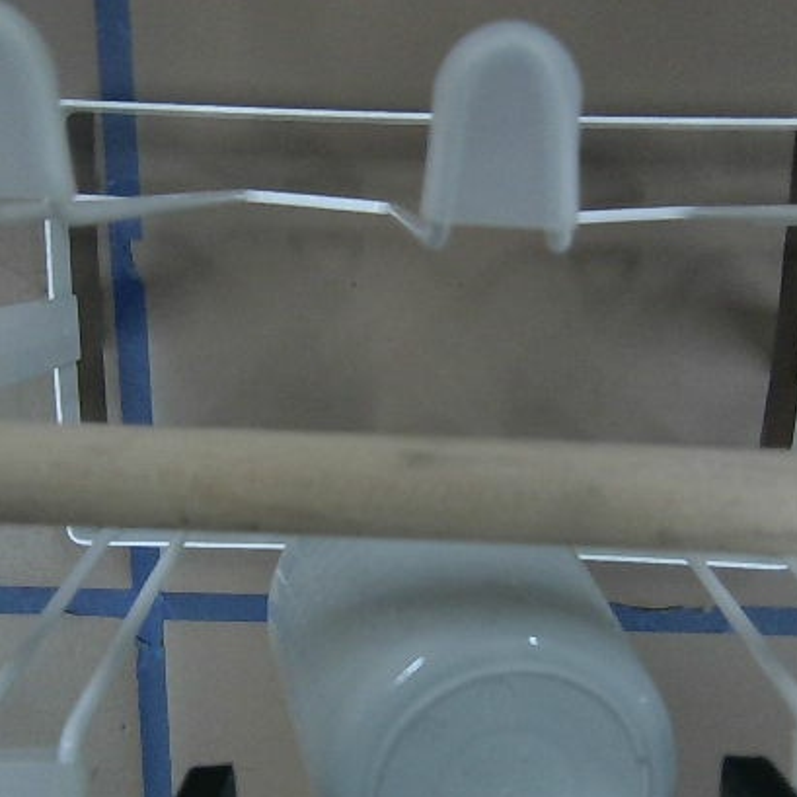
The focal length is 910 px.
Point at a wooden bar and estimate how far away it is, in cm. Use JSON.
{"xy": [363, 484], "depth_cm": 11.1}
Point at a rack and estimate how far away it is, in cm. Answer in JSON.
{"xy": [503, 113], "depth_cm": 11.6}
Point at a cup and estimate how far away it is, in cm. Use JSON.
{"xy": [470, 766], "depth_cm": 13.8}
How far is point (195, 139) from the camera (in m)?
0.269
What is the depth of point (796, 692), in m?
0.303
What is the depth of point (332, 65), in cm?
26.4
